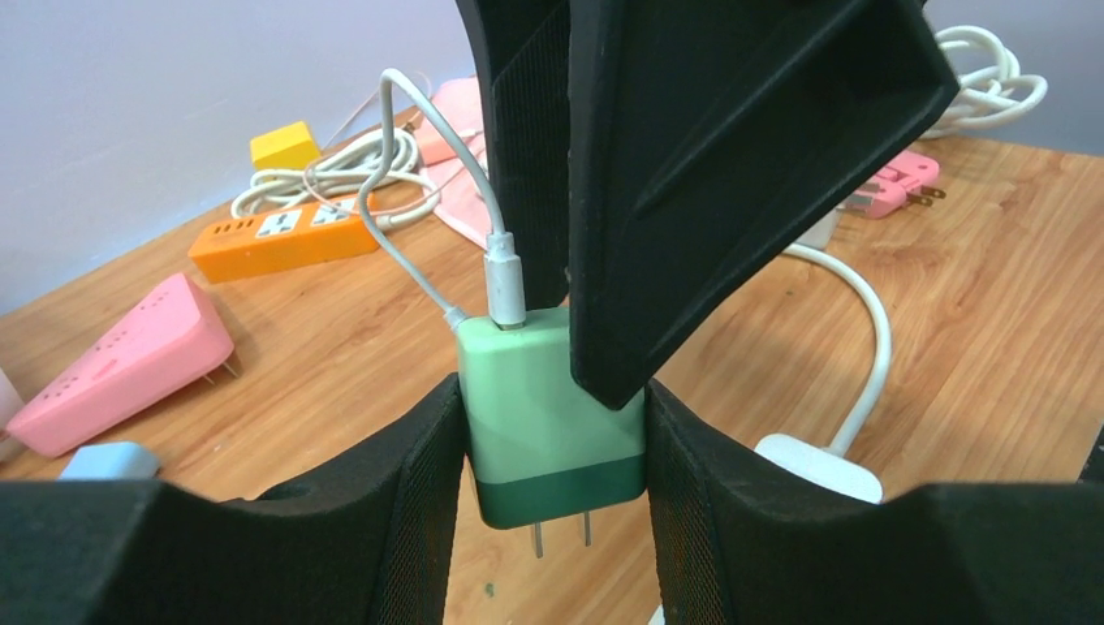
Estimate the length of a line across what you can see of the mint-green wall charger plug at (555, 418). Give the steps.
Actual size: about 4.6 cm
Edge pixels: (540, 310), (569, 514)
Apparent size = sqrt((569 - 540)^2 + (514 - 310)^2) = 206 px
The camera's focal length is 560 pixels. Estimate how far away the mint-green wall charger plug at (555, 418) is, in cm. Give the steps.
Depth = focal length * actual size / apparent size = 560 * 4.6 / 206 = 12.5 cm
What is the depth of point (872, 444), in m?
0.257
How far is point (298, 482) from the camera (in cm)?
8.1
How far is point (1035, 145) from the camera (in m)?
0.429
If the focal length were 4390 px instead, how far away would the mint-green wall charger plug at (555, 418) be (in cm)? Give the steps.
Depth = focal length * actual size / apparent size = 4390 * 4.6 / 206 = 98.0 cm
